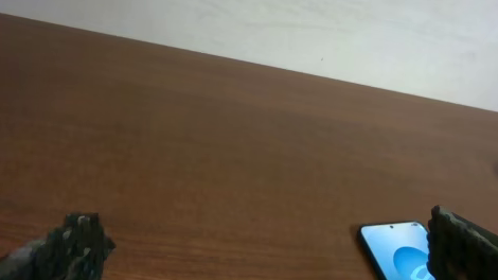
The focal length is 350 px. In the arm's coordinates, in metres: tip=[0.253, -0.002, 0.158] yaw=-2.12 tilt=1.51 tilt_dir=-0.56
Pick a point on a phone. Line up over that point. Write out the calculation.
Phone: at (394, 244)
Spot straight below the gripper: below the image
Offset right in the image: about 0.154 m
Offset up in the image: about 0.149 m
Image right, in the arm's axes = (cos(yaw), sin(yaw)) = (cos(-2.12), sin(-2.12)) = (-0.522, -0.853)
Image up, in the arm's axes = (-sin(yaw), cos(yaw)) = (0.853, -0.522)
Move = offset right * image right + offset up * image up = 0.154 * (-0.522, -0.853) + 0.149 * (0.853, -0.522) = (0.047, -0.209) m
Target = tip + move = (0.253, -0.002) + (0.047, -0.209) = (0.300, -0.211) m
Distance to move = sqrt(0.047^2 + (-0.209)^2) = 0.214 m
Already lined up (within 0.02 m)? 0.214 >= 0.02, so no
